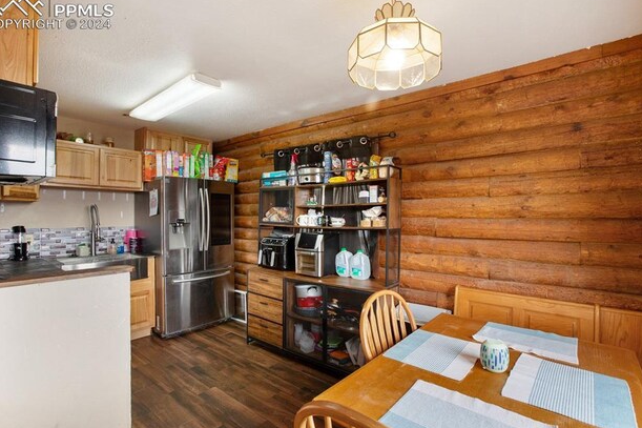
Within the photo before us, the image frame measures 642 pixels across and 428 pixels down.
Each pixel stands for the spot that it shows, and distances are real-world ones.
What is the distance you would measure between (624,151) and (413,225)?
55.8 inches

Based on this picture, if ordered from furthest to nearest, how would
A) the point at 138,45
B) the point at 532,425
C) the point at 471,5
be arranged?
the point at 138,45, the point at 471,5, the point at 532,425

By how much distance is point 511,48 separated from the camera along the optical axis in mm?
2097

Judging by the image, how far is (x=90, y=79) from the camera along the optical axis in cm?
254

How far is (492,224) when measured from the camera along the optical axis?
242 centimetres

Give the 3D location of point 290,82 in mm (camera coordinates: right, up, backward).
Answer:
(-249, 1069, -2640)

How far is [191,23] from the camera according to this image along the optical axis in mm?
1826

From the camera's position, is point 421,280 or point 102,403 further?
point 421,280

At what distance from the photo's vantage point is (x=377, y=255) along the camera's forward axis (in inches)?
118

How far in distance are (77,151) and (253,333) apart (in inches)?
106

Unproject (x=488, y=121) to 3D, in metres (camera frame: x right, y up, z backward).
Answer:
(1.25, 0.69, -2.44)

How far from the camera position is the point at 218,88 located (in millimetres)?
2558

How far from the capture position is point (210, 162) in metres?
4.27

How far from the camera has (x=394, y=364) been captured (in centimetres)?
142

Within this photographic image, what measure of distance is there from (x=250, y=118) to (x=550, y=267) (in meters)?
3.08

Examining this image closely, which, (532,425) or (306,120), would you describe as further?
(306,120)

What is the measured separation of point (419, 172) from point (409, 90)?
71 centimetres

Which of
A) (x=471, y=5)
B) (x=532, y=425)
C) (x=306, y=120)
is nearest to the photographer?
(x=532, y=425)

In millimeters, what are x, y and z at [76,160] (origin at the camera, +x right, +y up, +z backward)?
(-2581, 565, -3391)

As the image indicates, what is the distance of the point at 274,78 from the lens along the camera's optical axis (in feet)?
8.38

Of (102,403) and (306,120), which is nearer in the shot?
(102,403)

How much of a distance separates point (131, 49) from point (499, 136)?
2.61 m

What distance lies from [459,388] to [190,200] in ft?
11.2
